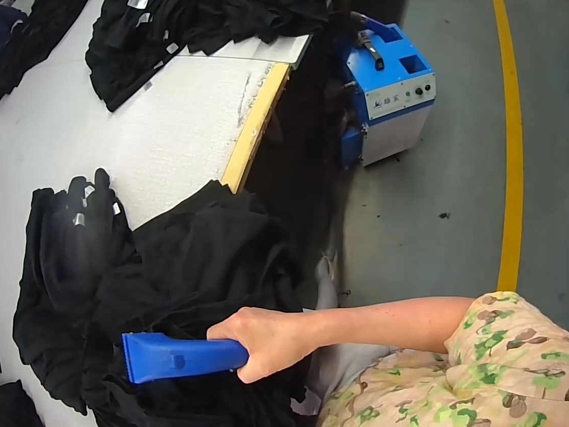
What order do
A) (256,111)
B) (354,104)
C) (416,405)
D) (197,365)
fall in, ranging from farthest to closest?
(354,104) → (256,111) → (197,365) → (416,405)

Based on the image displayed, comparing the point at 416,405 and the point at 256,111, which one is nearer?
the point at 416,405

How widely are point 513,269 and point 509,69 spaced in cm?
130.2

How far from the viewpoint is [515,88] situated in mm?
1398

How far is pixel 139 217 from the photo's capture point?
609 millimetres

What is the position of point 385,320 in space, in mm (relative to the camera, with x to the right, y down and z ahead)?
(108, 119, 316)

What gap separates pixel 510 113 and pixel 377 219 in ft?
3.33

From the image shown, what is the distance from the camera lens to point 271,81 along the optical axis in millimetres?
625

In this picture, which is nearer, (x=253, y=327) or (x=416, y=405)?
(x=416, y=405)

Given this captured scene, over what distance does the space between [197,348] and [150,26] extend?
75.1cm

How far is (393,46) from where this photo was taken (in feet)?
3.02

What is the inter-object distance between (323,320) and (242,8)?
0.69 metres

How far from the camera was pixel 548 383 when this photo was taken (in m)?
0.12

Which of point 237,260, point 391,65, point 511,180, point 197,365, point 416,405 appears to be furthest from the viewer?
point 511,180

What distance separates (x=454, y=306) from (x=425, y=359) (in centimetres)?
11.8

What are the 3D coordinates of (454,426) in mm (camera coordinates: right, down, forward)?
(112, 157, 160)

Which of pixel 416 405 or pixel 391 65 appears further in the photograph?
pixel 391 65

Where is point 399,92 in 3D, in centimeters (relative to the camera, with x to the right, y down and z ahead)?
(35.9, -39.3, 89.9)

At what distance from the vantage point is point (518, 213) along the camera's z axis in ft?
3.93

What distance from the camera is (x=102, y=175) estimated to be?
24.11 inches

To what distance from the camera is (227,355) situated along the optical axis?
0.962ft

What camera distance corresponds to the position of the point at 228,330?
0.31m

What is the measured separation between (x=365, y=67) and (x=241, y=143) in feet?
1.88
